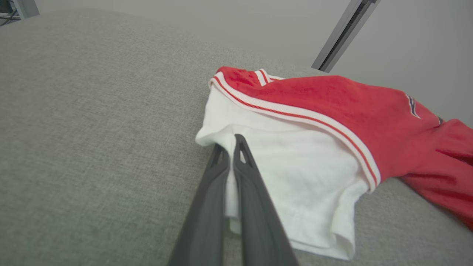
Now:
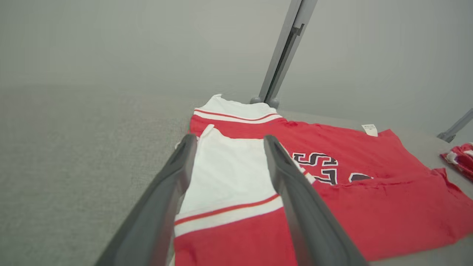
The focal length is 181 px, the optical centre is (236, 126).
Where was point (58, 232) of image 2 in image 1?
[121, 116]
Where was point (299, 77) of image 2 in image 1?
[362, 53]
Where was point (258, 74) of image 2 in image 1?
[315, 42]
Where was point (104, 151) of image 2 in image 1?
[167, 64]
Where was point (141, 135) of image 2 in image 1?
[202, 60]
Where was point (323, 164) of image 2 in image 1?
hidden
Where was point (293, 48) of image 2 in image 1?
[363, 17]
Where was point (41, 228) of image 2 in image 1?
[106, 110]
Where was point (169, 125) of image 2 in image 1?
[228, 59]
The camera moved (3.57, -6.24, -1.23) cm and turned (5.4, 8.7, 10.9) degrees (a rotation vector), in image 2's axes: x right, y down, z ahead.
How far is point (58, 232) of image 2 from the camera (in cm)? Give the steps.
In image 1: (121, 116)
Lens distortion: too large to triangulate
Depth: about 13.6 cm
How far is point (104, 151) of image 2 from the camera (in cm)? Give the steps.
In image 1: (167, 64)
Lens distortion: small
Without the rotation = (167, 64) rotated by (-5.4, -8.7, -10.9) degrees = (126, 96)
Parallax in y = 96 - 151 = -55 px
Pixels from centre = 96 - 126 = -30 px
Depth = (focal length * move down - pixels from centre * move ahead) / parallax = (181 * (-6.24) - (-30) * (-1.23)) / (-55) = (-1129.44 - 36.9) / (-55) = -1166.34 / (-55) = 21.2 cm
